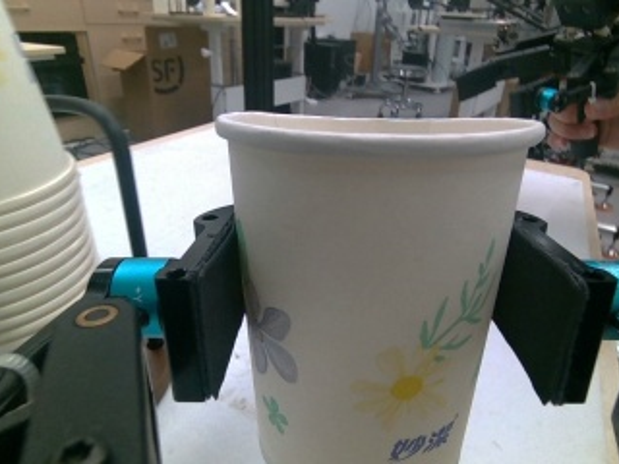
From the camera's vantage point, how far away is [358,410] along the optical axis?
8.5cm

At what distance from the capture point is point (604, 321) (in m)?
0.071

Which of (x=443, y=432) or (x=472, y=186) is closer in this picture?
(x=472, y=186)

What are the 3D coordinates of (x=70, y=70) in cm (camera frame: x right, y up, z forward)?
(-137.5, 93.3, 246.4)

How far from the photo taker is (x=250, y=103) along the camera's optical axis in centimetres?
149.6

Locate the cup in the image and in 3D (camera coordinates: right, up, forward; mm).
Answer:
(372, 290), at (11, -11, 75)

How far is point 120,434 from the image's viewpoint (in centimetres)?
4.9

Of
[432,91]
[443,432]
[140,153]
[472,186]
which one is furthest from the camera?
[432,91]

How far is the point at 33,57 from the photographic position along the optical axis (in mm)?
1382

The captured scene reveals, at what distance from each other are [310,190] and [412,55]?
4260 millimetres

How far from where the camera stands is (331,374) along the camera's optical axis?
83 mm

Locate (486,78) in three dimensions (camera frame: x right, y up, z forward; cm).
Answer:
(15.6, 13.6, 36.2)

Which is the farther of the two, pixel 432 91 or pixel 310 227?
pixel 432 91

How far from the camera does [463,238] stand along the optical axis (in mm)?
74

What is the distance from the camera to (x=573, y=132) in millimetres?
343

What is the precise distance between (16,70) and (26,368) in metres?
0.115

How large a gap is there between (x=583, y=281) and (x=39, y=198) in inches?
6.52

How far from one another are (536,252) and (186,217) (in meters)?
0.331
